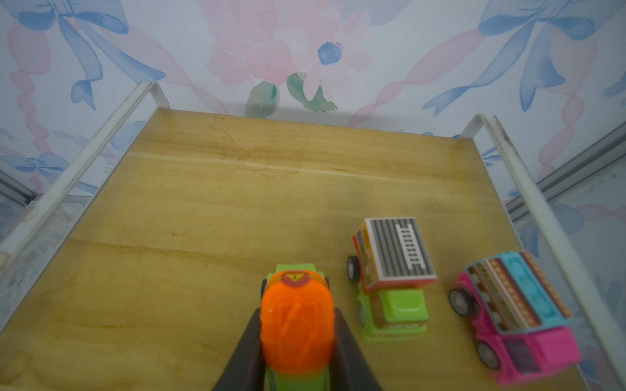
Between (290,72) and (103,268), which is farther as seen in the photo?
(290,72)

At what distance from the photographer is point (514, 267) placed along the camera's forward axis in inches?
3.99

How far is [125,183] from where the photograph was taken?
0.16 metres

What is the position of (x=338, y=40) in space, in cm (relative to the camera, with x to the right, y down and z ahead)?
(5.4, -18.2, 27.5)

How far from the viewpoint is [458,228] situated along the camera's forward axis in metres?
0.15

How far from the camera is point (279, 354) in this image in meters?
0.07

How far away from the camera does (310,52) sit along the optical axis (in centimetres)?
28.7

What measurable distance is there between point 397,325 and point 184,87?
1.240 ft

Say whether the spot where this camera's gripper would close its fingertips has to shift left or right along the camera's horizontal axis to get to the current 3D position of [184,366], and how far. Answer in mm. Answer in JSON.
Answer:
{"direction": "left", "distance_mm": 52}

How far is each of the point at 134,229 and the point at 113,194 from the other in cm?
3.5

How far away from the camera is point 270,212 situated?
151 mm

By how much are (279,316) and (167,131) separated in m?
0.18

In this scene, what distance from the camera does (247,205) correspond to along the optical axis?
15.4 centimetres

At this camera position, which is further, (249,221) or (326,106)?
(326,106)

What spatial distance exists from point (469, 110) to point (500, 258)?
13.08 inches

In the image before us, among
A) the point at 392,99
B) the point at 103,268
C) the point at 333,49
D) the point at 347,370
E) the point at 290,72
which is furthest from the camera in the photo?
the point at 392,99

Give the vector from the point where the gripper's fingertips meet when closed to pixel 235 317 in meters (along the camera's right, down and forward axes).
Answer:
(-0.031, 0.010, 0.022)

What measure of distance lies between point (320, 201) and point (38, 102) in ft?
1.65

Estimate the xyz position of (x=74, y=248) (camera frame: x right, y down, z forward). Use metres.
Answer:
(-0.135, 0.030, 0.134)

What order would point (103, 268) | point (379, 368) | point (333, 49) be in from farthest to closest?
point (333, 49)
point (103, 268)
point (379, 368)

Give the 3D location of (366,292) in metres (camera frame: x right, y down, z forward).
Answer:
(0.035, 0.045, 0.109)

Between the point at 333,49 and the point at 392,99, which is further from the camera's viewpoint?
the point at 392,99

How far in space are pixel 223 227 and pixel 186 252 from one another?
25 millimetres

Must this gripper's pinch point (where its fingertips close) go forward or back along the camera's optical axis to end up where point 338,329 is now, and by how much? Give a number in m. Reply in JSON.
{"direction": "back", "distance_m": 0.018}

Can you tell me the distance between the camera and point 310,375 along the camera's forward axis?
73 mm

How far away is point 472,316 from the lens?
0.11 metres

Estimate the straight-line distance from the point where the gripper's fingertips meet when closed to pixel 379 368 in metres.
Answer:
0.05
